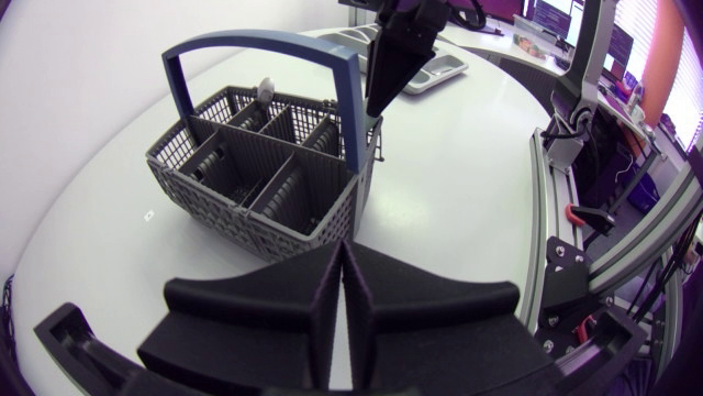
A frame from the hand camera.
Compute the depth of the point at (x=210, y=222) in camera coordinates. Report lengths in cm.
23.6

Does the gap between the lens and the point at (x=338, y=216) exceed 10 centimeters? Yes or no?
Yes.

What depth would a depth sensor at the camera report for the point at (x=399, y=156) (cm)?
37.4

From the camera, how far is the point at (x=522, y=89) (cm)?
57.7

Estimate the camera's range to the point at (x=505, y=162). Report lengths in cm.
36.8

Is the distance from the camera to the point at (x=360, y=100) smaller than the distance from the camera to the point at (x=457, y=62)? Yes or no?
Yes.

